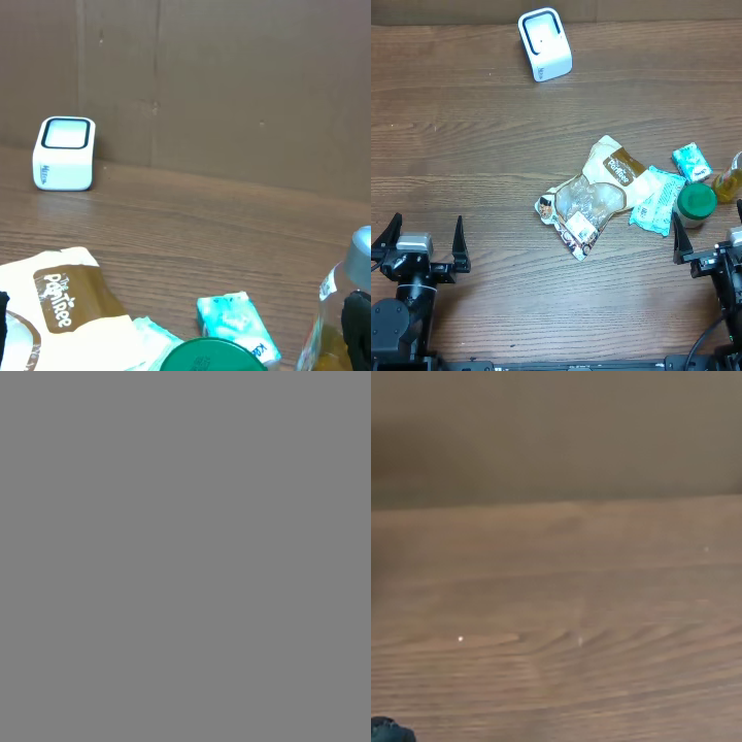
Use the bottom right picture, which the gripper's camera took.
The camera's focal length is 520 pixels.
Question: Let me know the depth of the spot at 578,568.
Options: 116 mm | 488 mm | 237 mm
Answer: 488 mm

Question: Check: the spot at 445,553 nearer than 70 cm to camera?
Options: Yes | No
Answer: Yes

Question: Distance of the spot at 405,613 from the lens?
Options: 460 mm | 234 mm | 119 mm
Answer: 460 mm

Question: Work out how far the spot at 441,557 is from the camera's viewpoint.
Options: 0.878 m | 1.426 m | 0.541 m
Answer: 0.541 m

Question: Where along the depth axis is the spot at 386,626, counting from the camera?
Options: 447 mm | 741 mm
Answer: 447 mm

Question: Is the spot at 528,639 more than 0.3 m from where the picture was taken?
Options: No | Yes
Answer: Yes

